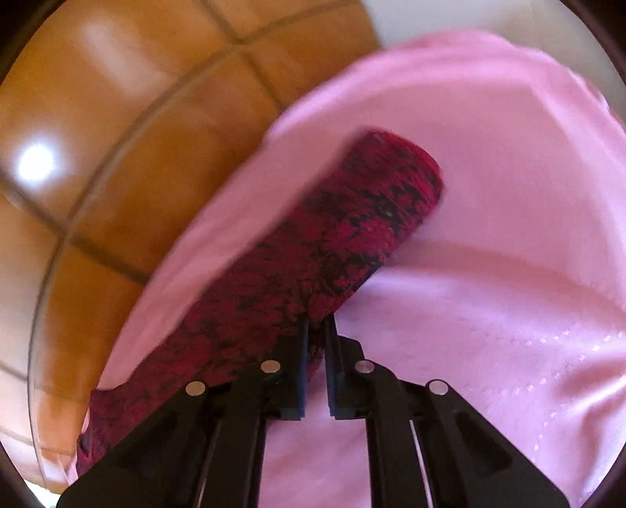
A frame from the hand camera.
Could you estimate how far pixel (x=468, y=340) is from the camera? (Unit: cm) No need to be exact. Around 9 cm.
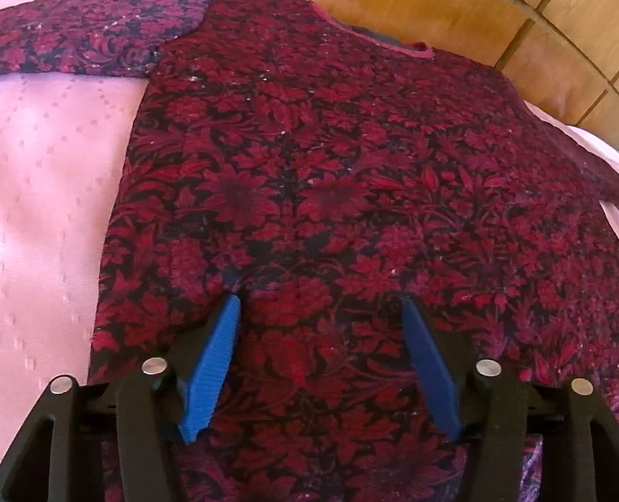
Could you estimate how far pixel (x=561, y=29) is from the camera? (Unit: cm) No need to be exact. Around 41 cm.
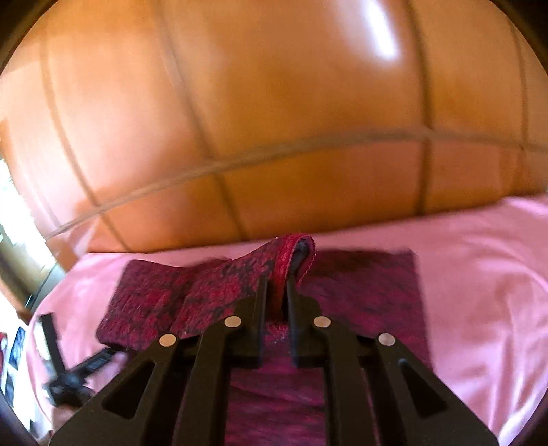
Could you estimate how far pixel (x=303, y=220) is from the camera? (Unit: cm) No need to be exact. Around 39 cm.
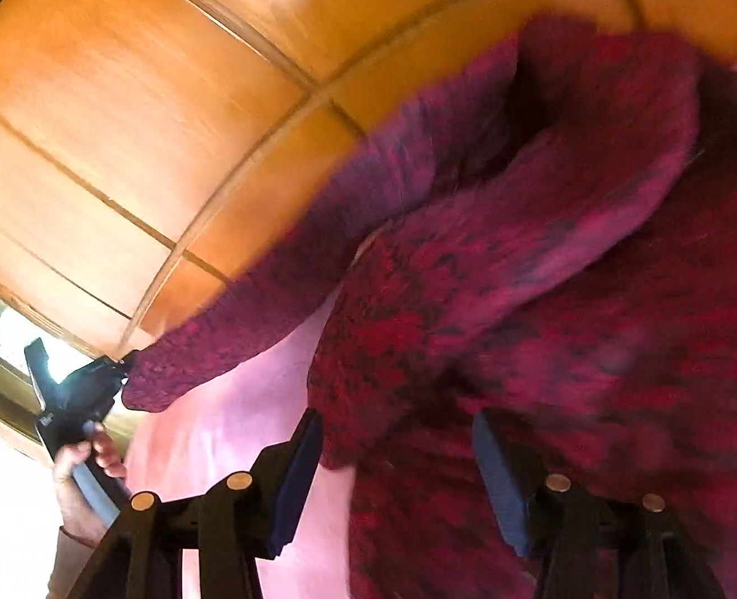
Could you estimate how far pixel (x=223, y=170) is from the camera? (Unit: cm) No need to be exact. Around 48 cm.
